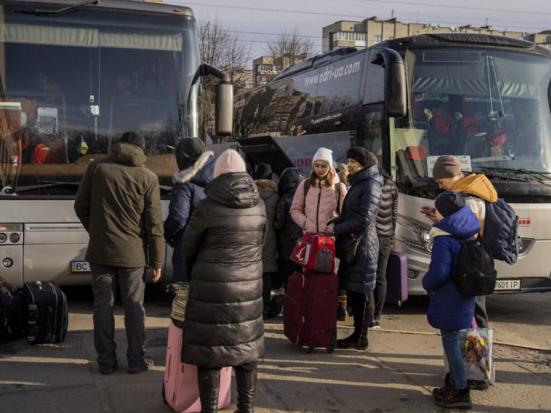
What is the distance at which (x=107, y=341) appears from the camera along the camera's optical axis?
5688 millimetres

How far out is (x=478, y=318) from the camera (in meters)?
5.61

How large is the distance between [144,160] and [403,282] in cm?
305

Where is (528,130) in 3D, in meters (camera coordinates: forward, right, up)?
(8.14, 2.91, 0.88)

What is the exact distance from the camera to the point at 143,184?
5.64 m

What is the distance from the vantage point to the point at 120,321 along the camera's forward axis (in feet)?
25.1

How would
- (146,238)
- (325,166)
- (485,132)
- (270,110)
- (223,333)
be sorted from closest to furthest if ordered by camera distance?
(223,333) → (146,238) → (325,166) → (485,132) → (270,110)

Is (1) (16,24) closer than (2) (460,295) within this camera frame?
No

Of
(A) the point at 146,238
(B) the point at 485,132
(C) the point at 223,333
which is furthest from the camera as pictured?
(B) the point at 485,132

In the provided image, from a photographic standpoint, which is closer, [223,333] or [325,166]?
[223,333]

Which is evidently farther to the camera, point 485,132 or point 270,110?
point 270,110

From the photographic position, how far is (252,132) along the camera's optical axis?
14629mm

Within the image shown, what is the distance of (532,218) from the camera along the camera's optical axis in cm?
792

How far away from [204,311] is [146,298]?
480 cm

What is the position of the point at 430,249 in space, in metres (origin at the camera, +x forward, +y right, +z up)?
(7.89, 1.71, -0.48)

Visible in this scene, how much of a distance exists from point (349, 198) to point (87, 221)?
2.24m

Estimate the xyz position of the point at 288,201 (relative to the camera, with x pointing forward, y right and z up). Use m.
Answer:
(7.79, 0.14, 0.05)

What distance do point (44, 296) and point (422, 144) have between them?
170 inches

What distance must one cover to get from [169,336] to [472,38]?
553cm

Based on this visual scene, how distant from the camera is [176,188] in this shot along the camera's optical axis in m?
6.68

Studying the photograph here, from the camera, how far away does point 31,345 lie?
6556 mm

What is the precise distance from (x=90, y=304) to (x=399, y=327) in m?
3.64

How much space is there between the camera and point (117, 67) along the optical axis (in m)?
8.05
